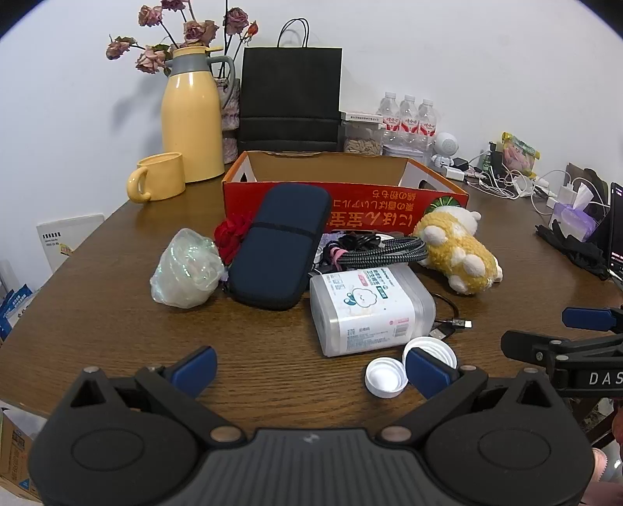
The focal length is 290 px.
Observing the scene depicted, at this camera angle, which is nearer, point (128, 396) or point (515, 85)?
point (128, 396)

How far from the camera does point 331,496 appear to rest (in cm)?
4.2

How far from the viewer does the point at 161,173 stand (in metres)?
0.452

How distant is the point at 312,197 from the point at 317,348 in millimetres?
155

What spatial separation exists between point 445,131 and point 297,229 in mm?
807

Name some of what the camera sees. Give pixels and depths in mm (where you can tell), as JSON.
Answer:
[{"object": "clear tub", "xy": [370, 308]}, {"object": "red-orange box", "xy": [347, 195], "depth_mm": 333}, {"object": "navy case", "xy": [280, 245], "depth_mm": 256}, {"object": "yellow jug", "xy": [191, 113], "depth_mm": 478}, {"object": "yellow mug", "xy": [160, 177], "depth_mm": 454}, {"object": "black bag", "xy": [290, 93], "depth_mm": 611}]

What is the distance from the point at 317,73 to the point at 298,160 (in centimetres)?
29.7

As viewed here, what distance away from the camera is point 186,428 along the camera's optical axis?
6.2 centimetres

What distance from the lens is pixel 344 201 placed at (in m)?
0.338

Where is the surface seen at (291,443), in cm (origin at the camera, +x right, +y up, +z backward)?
(-0.4, -3.6, -5.7)

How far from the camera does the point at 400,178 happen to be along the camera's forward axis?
54.6 cm

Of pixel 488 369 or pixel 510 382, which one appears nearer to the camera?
pixel 510 382

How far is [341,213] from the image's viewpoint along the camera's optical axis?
34.8 centimetres

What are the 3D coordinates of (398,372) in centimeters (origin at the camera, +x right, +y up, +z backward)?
(6.0, -6.4, -18.9)

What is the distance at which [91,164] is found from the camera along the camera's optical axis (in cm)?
71.9

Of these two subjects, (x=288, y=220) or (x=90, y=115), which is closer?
(x=288, y=220)

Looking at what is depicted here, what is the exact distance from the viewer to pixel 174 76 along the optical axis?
438 millimetres
